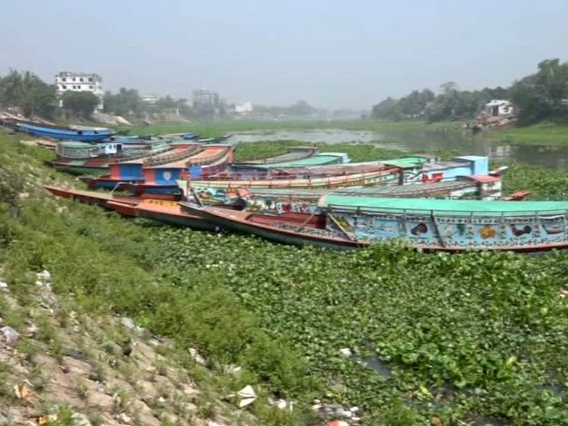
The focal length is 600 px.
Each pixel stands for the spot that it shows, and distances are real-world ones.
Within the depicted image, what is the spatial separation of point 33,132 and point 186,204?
22659 millimetres

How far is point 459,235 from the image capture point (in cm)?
1168

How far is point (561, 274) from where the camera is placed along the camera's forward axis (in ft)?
33.2

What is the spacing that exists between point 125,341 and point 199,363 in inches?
31.7

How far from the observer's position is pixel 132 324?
6.47m

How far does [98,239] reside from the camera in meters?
10.1

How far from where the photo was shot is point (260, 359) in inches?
249

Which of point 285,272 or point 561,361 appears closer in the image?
point 561,361

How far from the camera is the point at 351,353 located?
7.06 m

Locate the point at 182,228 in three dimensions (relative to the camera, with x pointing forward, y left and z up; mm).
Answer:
(13116, 2238, -335)

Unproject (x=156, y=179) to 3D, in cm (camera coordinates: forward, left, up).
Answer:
(1695, 362, 96)

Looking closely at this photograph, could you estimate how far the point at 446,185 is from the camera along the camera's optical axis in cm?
1579

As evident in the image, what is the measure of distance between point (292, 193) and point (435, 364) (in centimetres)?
732

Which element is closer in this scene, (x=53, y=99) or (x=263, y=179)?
(x=263, y=179)

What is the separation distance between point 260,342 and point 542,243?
7.45 m

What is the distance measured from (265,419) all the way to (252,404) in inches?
11.4

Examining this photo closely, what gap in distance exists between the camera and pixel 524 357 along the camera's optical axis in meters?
7.04

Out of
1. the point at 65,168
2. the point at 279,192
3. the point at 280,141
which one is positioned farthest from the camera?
the point at 280,141

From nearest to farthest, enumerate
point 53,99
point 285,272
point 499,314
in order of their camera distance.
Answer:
point 499,314, point 285,272, point 53,99

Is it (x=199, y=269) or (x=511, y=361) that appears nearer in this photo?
(x=511, y=361)

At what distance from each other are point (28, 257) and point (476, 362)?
527cm

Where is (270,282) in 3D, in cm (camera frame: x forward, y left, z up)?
(927, 21, -107)

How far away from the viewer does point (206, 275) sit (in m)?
9.39
